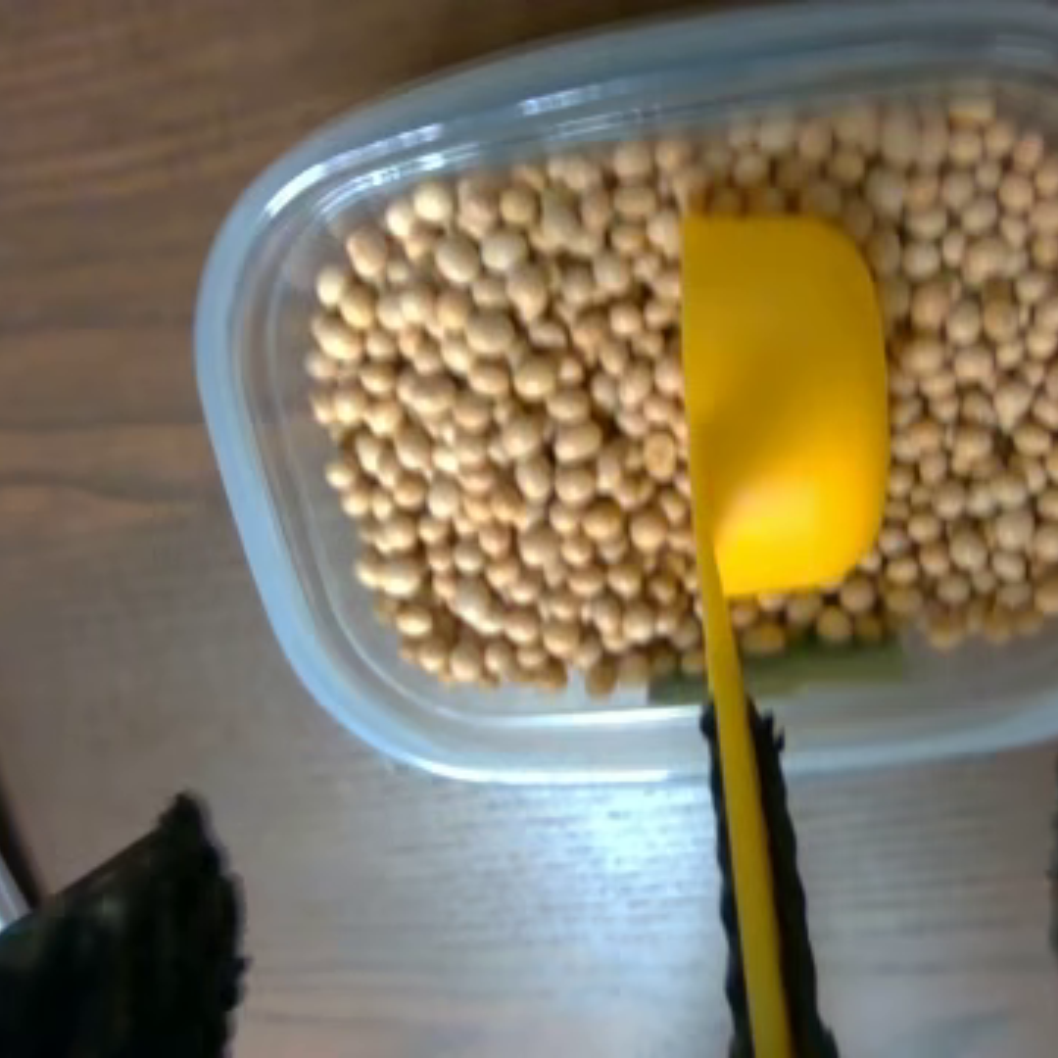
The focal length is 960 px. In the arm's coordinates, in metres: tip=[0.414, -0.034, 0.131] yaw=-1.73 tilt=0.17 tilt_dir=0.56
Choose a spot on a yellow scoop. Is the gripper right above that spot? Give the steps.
Yellow scoop: at (789, 415)
Spot straight below the gripper: (666, 578)
Error right in the picture ≈ 0.019 m
Error up in the picture ≈ 0.034 m
Picture right, in the arm's axes = (cos(yaw), sin(yaw)) = (cos(-1.73), sin(-1.73)) = (-0.159, -0.987)
Picture up, in the arm's axes = (-sin(yaw), cos(yaw)) = (0.987, -0.159)
Move = error right * picture right + error up * picture up = 0.019 * (-0.159, -0.987) + 0.034 * (0.987, -0.159) = (0.031, -0.024) m
Goal = tip + move = (0.414, -0.034) + (0.031, -0.024) = (0.445, -0.058) m
Distance to move = sqrt(0.031^2 + (-0.024)^2) = 0.039 m
Lined up (within 0.02 m)? 0.039 >= 0.02, so no
